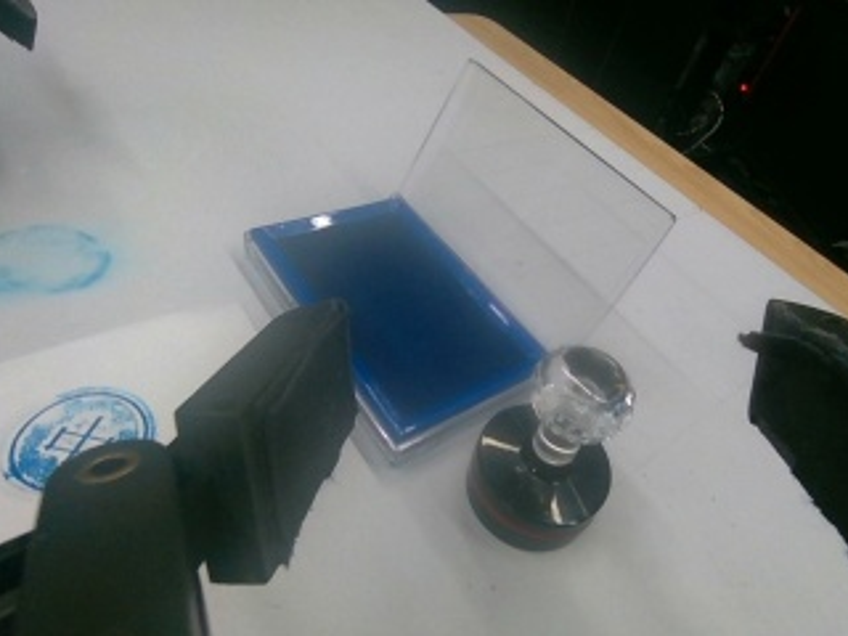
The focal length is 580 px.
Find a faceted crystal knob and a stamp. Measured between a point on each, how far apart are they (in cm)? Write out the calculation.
Faceted crystal knob: at (584, 390), depth ≈ 17.8 cm
Stamp: at (94, 417), depth ≈ 20.5 cm
Difference in the image plane ≈ 17.3 cm
Depth difference = 20.5 − 17.8 = 2.7 cm
Total distance = √(difference in the image plane² + depth difference²) = √(17.3² + 2.7²) = 17.5 cm
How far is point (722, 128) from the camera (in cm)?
192.8
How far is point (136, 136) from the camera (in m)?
0.323
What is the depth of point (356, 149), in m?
0.372
